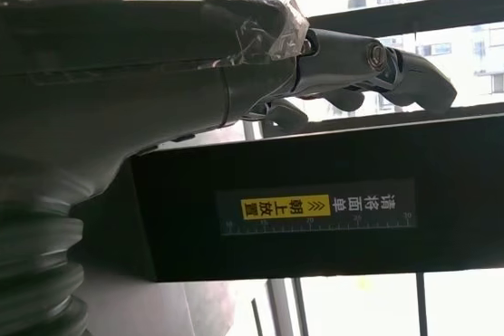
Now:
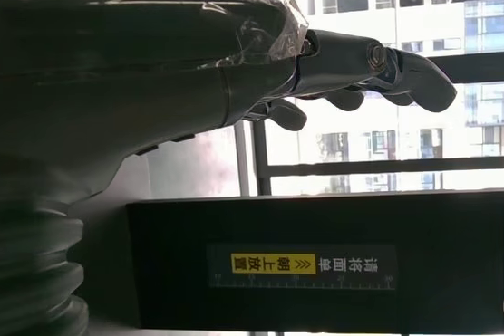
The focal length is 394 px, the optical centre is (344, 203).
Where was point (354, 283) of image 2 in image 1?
[372, 221]
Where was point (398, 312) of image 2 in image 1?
[419, 249]
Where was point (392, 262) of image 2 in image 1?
[411, 197]
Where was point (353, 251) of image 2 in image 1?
[368, 189]
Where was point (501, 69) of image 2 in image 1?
out of view
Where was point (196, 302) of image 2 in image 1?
[209, 252]
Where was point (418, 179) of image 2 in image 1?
hidden
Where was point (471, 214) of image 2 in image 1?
[493, 140]
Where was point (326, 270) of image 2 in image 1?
[341, 210]
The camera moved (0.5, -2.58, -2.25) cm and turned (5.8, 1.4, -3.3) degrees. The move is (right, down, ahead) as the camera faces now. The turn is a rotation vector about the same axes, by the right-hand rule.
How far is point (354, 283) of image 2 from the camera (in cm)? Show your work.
Match in image 1: (372, 221)
Lens distortion: small
Corrected for the turn = (372, 221) rotated by (-5.8, -1.4, 3.3) degrees = (360, 263)
Parallax in y = 263 − 283 = -20 px
Pixels from centre = 263 − 203 = 60 px
Depth = (focal length × move down − pixels from centre × move ahead) ÷ parallax = (394 × (-2.58) − 60 × (-2.25)) ÷ (-20) = (-1016.52 − (-135)) ÷ (-20) = -881.52 ÷ (-20) = 44.1 cm
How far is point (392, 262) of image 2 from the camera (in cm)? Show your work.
Match in image 1: (411, 197)
Lens distortion: small
Corrected for the turn = (411, 197) rotated by (-5.8, -1.4, 3.3) degrees = (400, 240)
Parallax in y = 240 − 262 = -22 px
Pixels from centre = 240 − 203 = 37 px
Depth = (focal length × move down − pixels from centre × move ahead) ÷ parallax = (394 × (-2.58) − 37 × (-2.25)) ÷ (-22) = (-1016.52 − (-83.25)) ÷ (-22) = -933.27 ÷ (-22) = 42.4 cm
